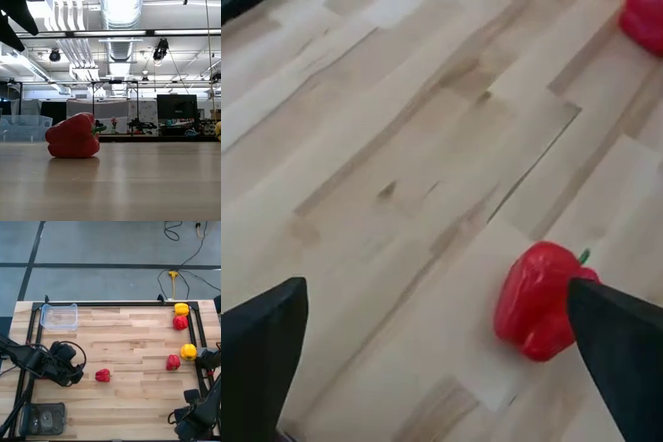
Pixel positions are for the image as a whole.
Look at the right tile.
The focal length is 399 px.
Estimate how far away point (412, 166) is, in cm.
36.1
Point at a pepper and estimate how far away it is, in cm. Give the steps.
Location: (538, 301)
Endpoints: (518, 353), (567, 250)
Size in pixels = sqrt((567 - 518)**2 + (353 - 250)**2) = 114 px
True size ~ 7.6 cm
Depth = focal length * true size / size in pixels = 399 * 7.6 / 114 = 26.6 cm
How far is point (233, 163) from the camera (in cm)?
35.7
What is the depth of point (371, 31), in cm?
43.7
